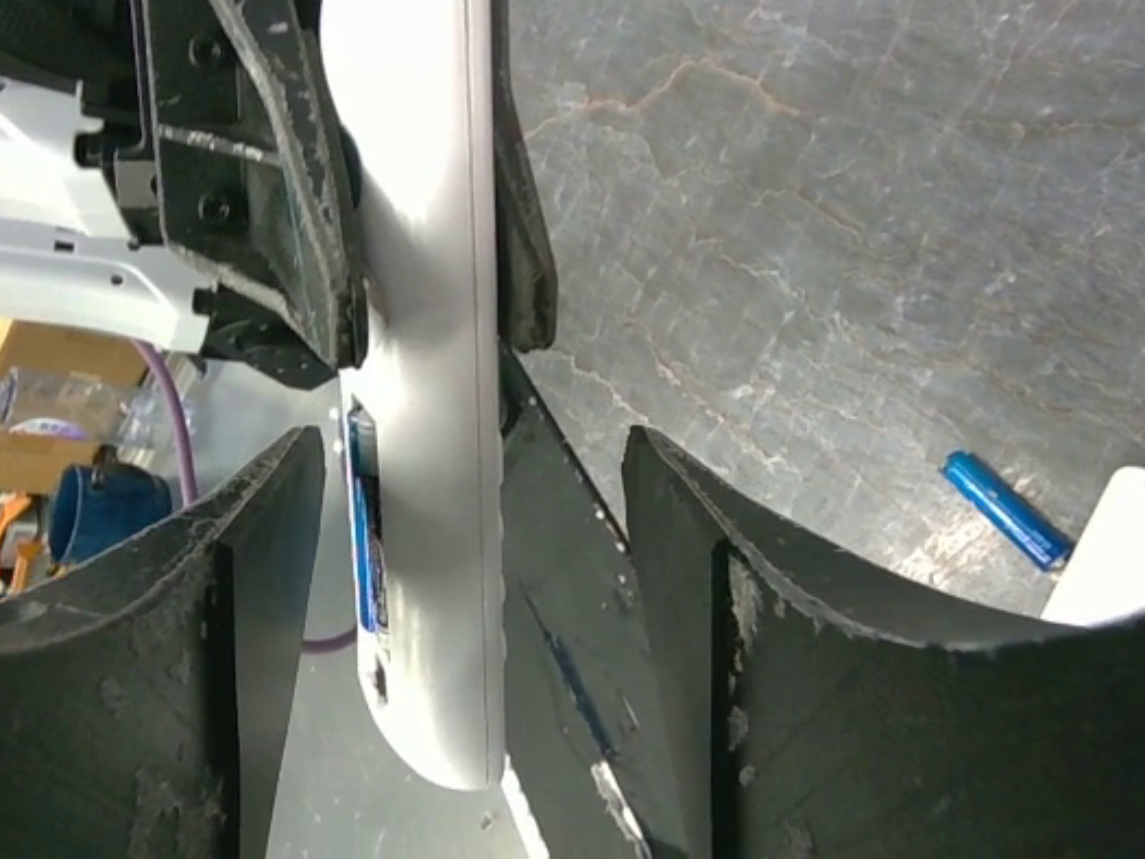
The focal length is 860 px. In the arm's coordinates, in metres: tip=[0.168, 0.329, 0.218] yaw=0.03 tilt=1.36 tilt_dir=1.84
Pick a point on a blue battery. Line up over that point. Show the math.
Blue battery: pixel (993, 498)
Spot straight below the gripper: (469, 441)
Offset right in the picture ≈ 0.017 m
Offset up in the picture ≈ 0.009 m (as if seen from straight overhead; perspective puts the point's pixel below the landing spot)
Picture right, in the arm's axes = (cos(yaw), sin(yaw)) = (cos(0.03), sin(0.03)) = (1.000, 0.030)
Picture up, in the arm's axes = (-sin(yaw), cos(yaw)) = (-0.030, 1.000)
Move = offset right × picture right + offset up × picture up = 0.017 × (1.000, 0.030) + 0.009 × (-0.030, 1.000) = (0.017, 0.010) m
Goal = tip + move = (0.168, 0.329) + (0.017, 0.010) = (0.185, 0.339) m
Distance to move = √(0.017² + 0.010²) = 0.01972 m
Lined up before moving (within 0.02 m)? 0.01972 < 0.02, so yes
